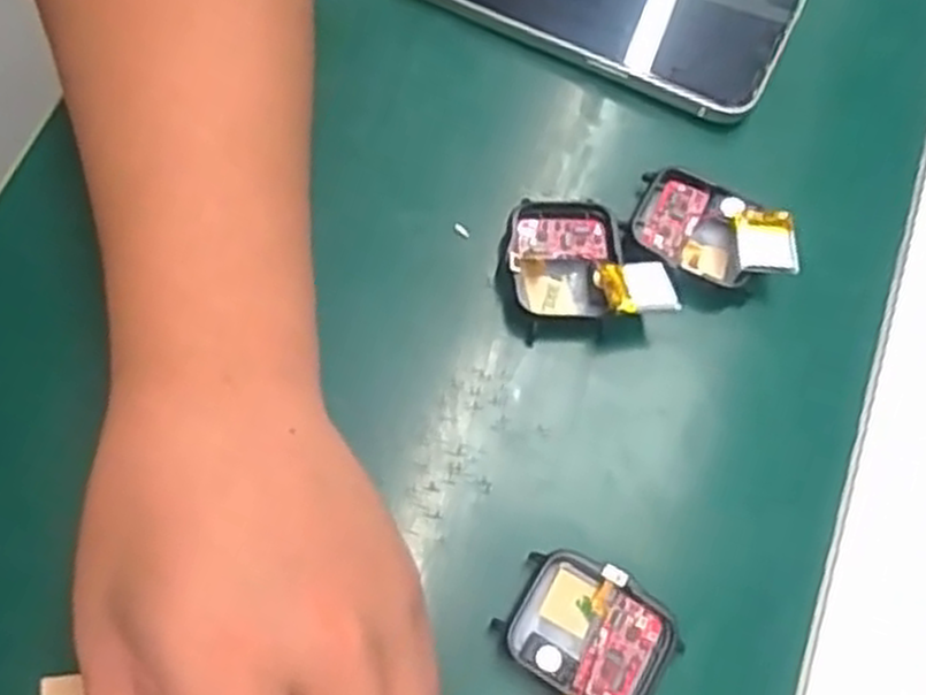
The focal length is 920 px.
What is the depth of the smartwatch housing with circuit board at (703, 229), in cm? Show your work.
Endpoints: (635, 205), (800, 270)
Physical size ~ 5.9 cm
Size in the image = sqrt((800 - 635)**2 + (270 - 205)**2) = 177 px
Depth = focal length * physical size / size in the image = 920 * 5.9 / 177 = 30.7 cm
